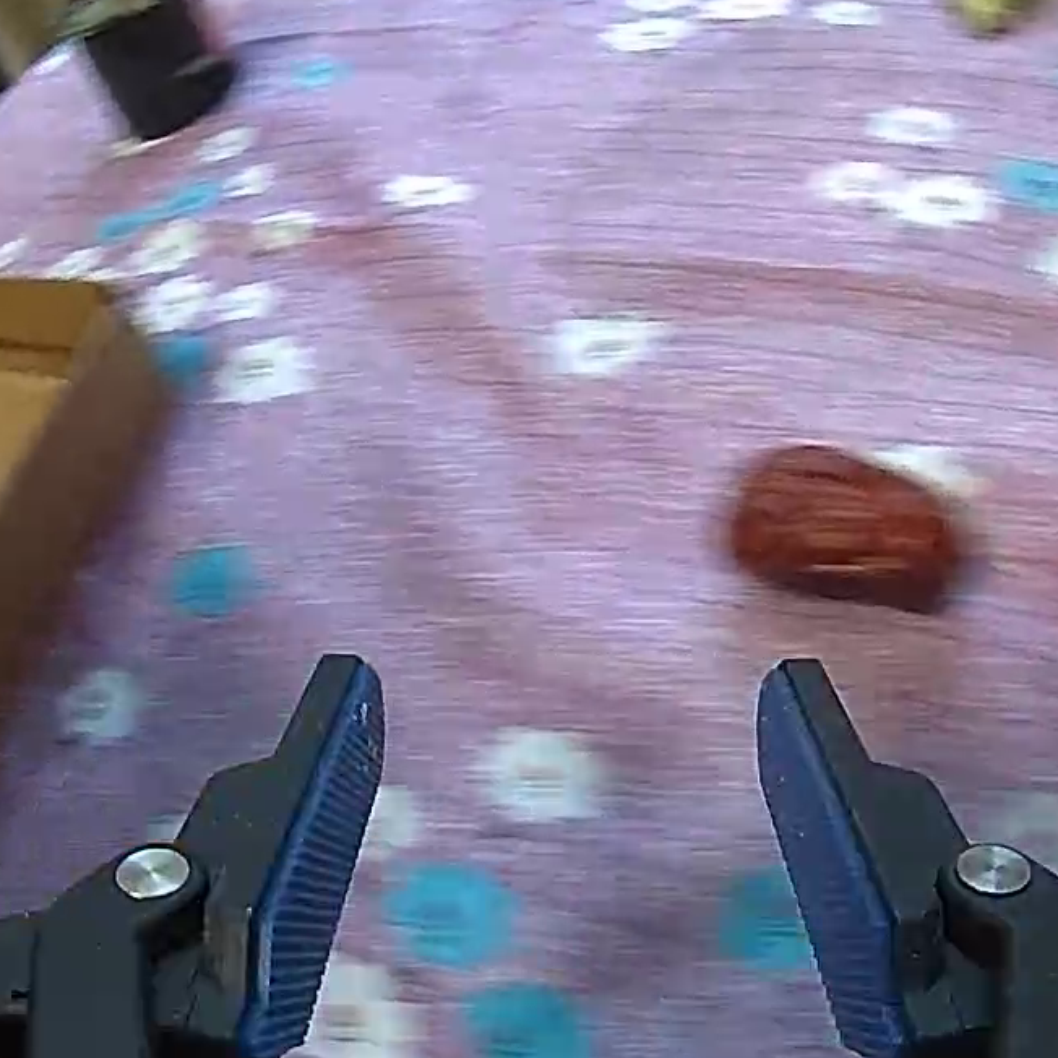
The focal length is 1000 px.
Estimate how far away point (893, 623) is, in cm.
16.8
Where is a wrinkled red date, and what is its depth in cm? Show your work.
Pixel: (821, 520)
Edges: (735, 499), (960, 556)
Apparent span = sqrt((960 - 735)**2 + (556 - 499)**2) = 232 px
Actual span ~ 4.0 cm
Distance from the camera = focal length * actual span / apparent span = 1000 * 4.0 / 232 = 17.2 cm
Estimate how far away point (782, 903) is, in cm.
14.5
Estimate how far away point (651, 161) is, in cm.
26.7
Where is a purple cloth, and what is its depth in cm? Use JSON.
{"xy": [614, 159], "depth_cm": 27.1}
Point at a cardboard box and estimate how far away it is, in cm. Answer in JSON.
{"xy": [0, 409], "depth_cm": 27.3}
